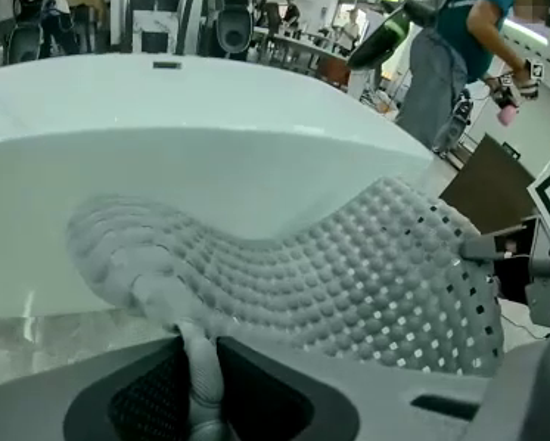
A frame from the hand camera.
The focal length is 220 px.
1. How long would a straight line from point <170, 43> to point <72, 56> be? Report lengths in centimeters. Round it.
186 centimetres
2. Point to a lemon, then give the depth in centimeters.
not in the image
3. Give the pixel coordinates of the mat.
<328, 278>
